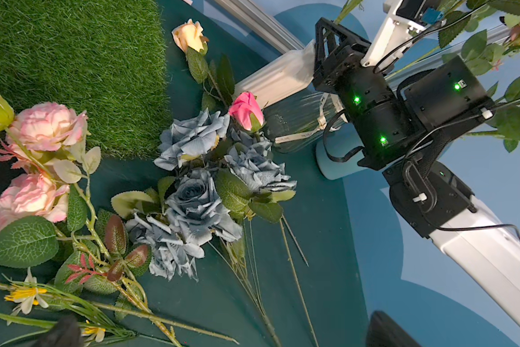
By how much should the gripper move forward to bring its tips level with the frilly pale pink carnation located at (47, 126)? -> 164 mm
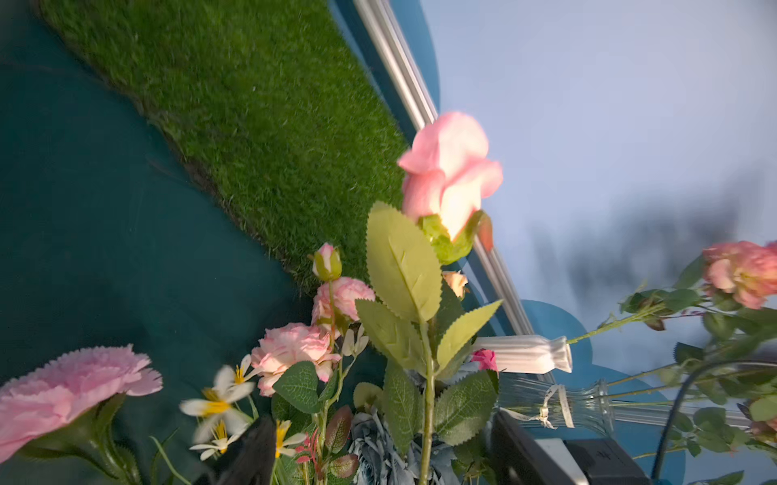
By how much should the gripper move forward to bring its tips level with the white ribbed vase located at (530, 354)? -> 254 mm
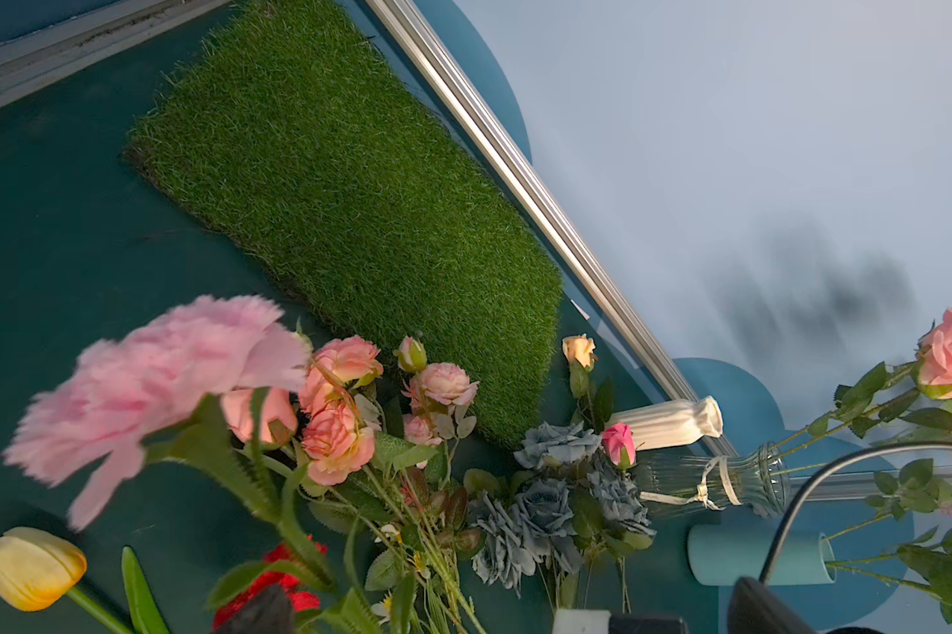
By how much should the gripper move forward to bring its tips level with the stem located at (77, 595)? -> 103 mm
